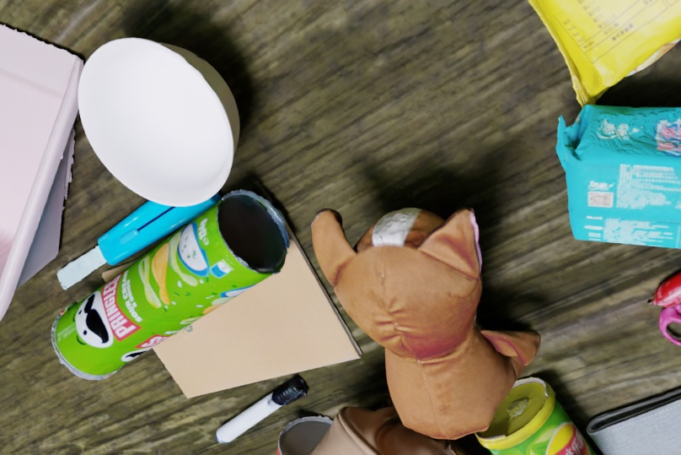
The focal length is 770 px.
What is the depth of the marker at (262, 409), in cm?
73.6
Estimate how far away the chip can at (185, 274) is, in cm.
63.5
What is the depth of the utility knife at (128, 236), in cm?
66.5
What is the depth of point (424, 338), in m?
0.488
